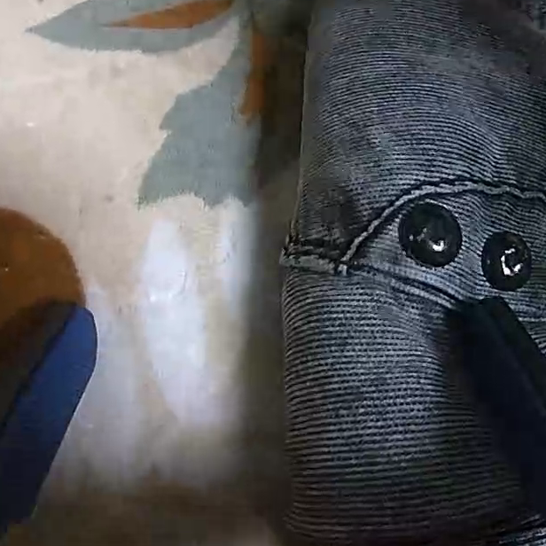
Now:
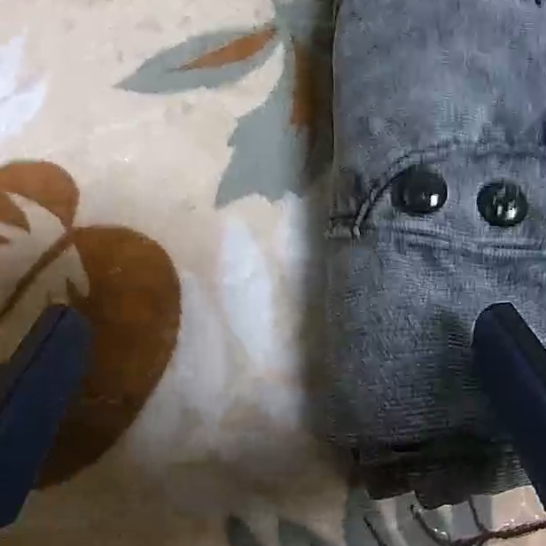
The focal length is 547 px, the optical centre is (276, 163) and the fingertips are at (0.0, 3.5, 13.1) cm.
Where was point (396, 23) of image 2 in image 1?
[403, 16]
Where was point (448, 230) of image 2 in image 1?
[454, 286]
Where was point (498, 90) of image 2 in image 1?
[513, 121]
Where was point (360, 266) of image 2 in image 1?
[350, 313]
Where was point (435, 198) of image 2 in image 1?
[444, 245]
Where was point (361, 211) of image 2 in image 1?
[352, 244]
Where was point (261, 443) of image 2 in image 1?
[178, 517]
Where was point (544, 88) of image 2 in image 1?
out of view
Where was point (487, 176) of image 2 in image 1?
[495, 224]
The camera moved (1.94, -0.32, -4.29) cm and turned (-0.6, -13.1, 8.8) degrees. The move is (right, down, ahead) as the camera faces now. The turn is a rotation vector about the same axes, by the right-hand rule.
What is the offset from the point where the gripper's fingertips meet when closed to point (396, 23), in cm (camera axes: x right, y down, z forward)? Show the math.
Match in image 1: (403, 16)
Lens distortion: small
With the camera's turn undone = (403, 16) rotated by (0.6, 13.1, -8.8) degrees = (517, -31)
Shift in x = 517 - 396 = 121 px
Pixels from centre = 517 - 276 = 241 px
Depth = (focal length * move right - pixels from centre * move ahead) / shift = (547 * 1.94 - 241 * (-4.29)) / 121 = (1061.18 - (-1033.89)) / 121 = 2095.07 / 121 = 17.3 cm
Right of the camera ≈ 3.9 cm
Down from the camera ≈ -4.6 cm
From the fingertips = (right, down, depth) - fingertips = (3.9, -4.6, 17.3) - (0.0, 3.5, 13.1) = (3.9, -8.1, 4.2) cm
Between the fingers? no
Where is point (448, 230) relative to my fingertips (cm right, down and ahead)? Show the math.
Match in image 1: (454, 286)
Lens distortion: large, but it has little effect on this depth
With the camera's turn undone = (454, 286) rotated by (0.6, 13.1, -8.8) degrees = (624, 252)
Shift in x = 624 - 448 = 176 px
Pixels from centre = 624 - 276 = 348 px
Depth = (focal length * move right - pixels from centre * move ahead) / shift = (547 * 1.94 - 348 * (-4.29)) / 176 = (1061.18 - (-1492.92)) / 176 = 2554.1 / 176 = 14.5 cm
Right of the camera = (x - centre x) * depth / focal length = (448 - 276) * 14.5 / 547 = 4.6 cm
Down from the camera = (y - centre y) * depth / focal length = (230 - 163) * 14.5 / 547 = 1.8 cm
From the fingertips = (right, down, depth) - fingertips = (4.6, 1.8, 14.5) - (0.0, 3.5, 13.1) = (4.6, -1.7, 1.4) cm
Between the fingers? no
